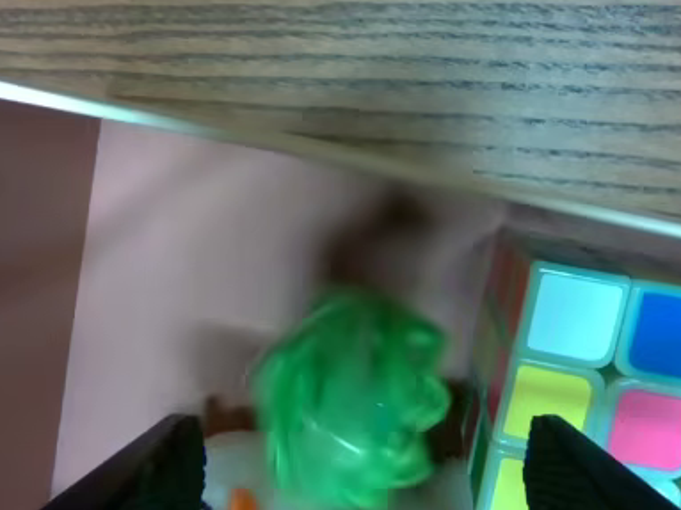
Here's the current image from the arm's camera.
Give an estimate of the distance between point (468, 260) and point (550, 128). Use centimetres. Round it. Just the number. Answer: 4
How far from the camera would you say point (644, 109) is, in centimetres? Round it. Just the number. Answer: 15
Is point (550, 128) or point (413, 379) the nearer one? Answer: point (413, 379)
